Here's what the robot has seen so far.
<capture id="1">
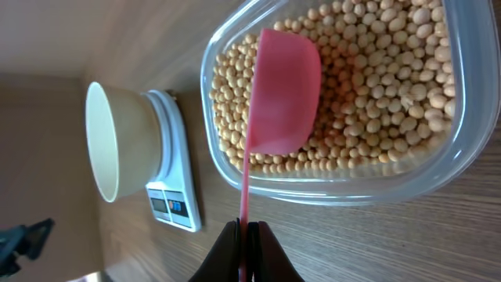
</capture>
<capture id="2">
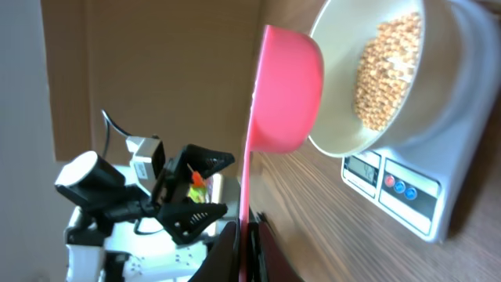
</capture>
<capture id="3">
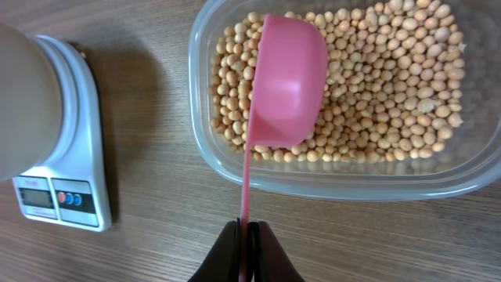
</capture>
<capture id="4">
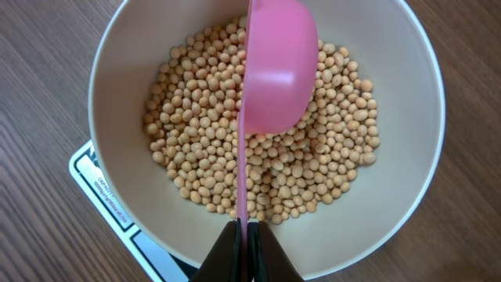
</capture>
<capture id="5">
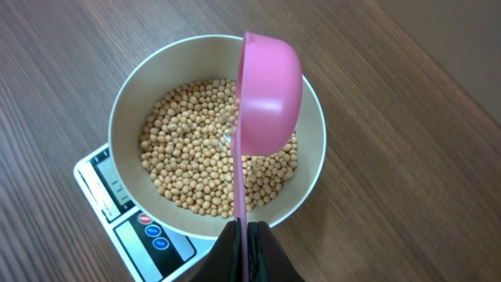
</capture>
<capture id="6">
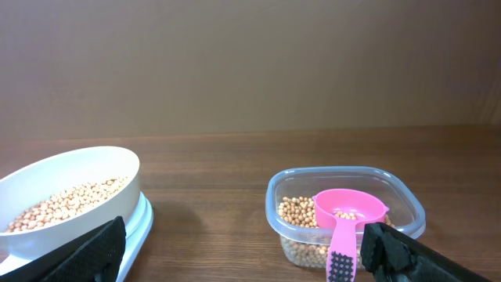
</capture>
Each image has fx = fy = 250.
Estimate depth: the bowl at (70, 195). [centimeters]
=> 34.6 cm
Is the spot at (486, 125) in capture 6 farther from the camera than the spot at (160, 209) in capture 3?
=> yes
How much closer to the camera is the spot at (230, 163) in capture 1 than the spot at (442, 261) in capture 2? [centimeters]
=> 4.9 cm
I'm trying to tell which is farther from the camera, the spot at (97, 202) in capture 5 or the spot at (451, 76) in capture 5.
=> the spot at (451, 76) in capture 5
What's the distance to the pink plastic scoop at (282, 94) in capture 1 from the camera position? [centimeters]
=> 12.7 cm
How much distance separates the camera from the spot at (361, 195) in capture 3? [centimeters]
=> 12.5 cm
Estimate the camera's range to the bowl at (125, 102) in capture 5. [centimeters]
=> 19.8 cm
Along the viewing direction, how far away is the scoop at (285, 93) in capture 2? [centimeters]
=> 12.2 cm
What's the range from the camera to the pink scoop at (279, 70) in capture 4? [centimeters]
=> 11.8 cm
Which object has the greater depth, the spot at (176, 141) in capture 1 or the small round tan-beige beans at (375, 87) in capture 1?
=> the spot at (176, 141) in capture 1
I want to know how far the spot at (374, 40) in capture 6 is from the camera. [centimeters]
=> 52.5 cm
